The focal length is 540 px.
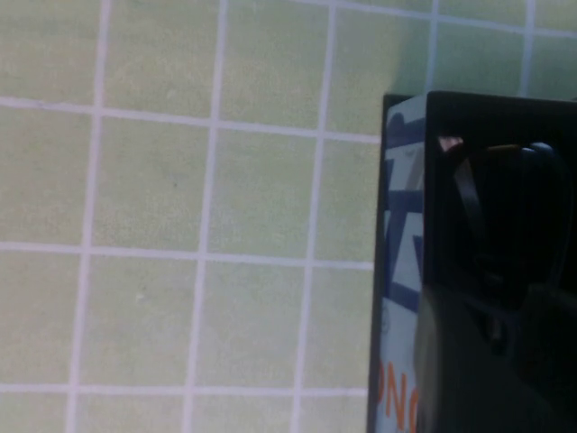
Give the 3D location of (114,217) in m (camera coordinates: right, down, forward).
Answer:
(-0.058, -0.002, 0.191)

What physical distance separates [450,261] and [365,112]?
6.6 cm

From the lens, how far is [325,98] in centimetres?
20.3

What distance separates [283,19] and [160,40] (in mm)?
45

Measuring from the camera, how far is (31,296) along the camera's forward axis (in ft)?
0.61

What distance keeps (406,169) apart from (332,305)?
58mm

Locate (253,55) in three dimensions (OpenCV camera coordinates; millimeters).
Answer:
(-10, -61, 197)

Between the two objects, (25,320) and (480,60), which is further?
(480,60)

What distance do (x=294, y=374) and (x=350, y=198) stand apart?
7.0 centimetres

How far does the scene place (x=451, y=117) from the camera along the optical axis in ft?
0.57

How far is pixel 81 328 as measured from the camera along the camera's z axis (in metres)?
0.19

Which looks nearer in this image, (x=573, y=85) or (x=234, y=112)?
(x=234, y=112)

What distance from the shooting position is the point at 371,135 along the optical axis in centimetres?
20.7

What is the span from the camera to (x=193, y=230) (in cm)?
19.6

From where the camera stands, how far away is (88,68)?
188 millimetres

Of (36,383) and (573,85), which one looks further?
(573,85)

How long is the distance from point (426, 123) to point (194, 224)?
87 millimetres

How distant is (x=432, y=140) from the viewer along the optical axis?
175 millimetres

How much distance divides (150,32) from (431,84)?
4.18 inches

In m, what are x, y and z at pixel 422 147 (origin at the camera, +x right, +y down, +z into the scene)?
(0.046, -0.025, 0.178)

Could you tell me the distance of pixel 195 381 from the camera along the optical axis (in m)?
0.20
